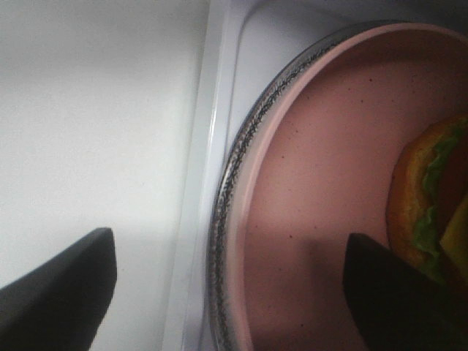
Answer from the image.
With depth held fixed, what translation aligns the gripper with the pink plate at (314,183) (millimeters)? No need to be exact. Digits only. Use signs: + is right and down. (39, 0)
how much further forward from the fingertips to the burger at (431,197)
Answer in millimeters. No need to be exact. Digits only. 49
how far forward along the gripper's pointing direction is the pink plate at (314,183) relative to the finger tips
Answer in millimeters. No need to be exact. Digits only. 58
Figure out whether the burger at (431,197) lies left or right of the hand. right
